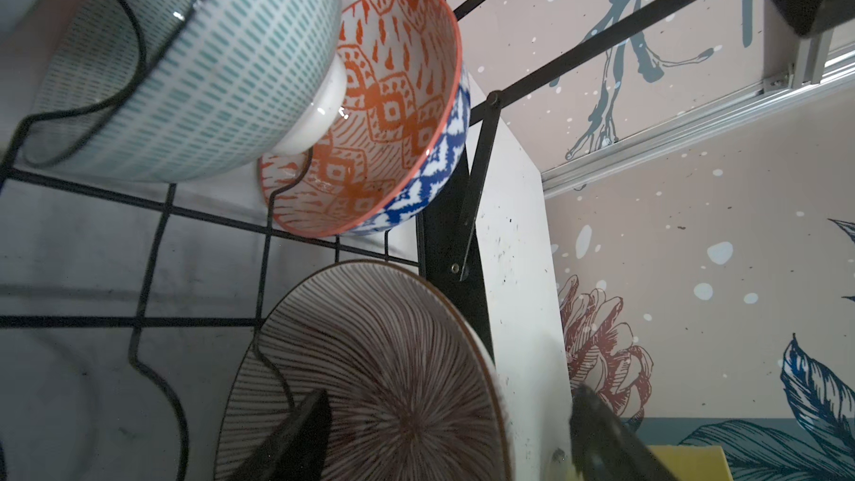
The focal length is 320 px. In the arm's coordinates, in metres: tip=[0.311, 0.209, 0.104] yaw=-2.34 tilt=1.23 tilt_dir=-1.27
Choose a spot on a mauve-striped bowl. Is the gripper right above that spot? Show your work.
Mauve-striped bowl: pixel (383, 363)
Going straight down, the gripper lands at: (448, 402)
Gap right in the picture ≈ 0.015 m (measured parallel to the ground, though from here the point appears left of the landing spot)
Gap up in the picture ≈ 0.015 m
Picture right, in the arm's axes = (cos(yaw), sin(yaw)) = (cos(-2.34), sin(-2.34)) = (-0.696, -0.718)
Picture up, in the arm's axes = (-sin(yaw), cos(yaw)) = (0.718, -0.696)
Move = gap right * picture right + gap up * picture up = 0.015 * (-0.696, -0.718) + 0.015 * (0.718, -0.696) = (0.000, -0.021) m
Goal = tip + move = (0.311, 0.209) + (0.000, -0.021) = (0.311, 0.188) m
Distance to move = sqrt(0.000^2 + (-0.021)^2) = 0.021 m
Lined up (within 0.02 m)? 0.021 >= 0.02, so no
